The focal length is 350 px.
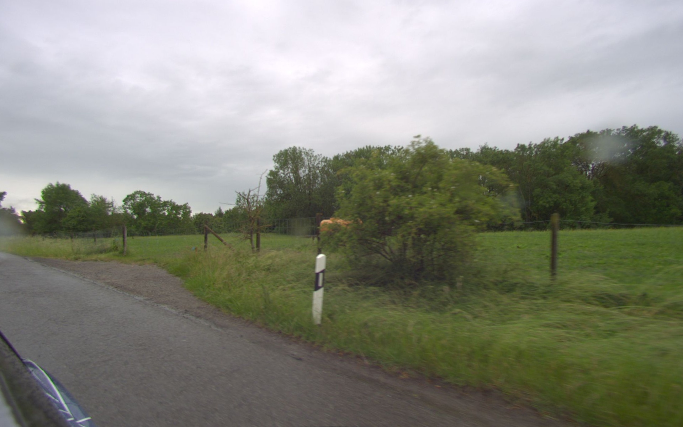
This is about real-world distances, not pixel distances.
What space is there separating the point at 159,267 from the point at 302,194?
200ft

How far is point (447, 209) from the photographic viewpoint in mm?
4416

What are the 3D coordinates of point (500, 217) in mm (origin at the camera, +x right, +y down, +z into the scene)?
(2472, 75, 5349)

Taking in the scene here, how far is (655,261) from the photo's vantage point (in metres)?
8.37

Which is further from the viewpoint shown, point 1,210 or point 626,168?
point 1,210

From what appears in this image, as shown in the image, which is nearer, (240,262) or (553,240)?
(553,240)

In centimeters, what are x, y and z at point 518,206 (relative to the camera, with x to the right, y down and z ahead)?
(284, -9, 552)

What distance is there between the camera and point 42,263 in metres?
13.5

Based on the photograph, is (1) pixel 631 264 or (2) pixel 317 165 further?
(2) pixel 317 165

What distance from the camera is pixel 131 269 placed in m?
11.3

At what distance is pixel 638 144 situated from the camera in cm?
7254

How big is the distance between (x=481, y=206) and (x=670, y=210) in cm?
9167

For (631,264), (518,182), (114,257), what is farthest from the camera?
(114,257)

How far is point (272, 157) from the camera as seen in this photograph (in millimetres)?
76923

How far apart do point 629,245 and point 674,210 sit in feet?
260

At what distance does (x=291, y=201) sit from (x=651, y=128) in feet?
259

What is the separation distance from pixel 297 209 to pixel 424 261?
64185 mm

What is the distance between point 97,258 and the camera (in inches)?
545

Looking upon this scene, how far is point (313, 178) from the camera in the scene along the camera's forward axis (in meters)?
72.2

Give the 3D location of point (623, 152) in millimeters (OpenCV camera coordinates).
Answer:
(58562, -11782, 72356)

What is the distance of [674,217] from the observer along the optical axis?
68.8m

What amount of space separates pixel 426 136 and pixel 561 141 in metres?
71.4

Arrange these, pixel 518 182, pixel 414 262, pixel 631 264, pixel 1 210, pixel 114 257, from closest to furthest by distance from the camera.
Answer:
pixel 518 182 < pixel 414 262 < pixel 631 264 < pixel 114 257 < pixel 1 210
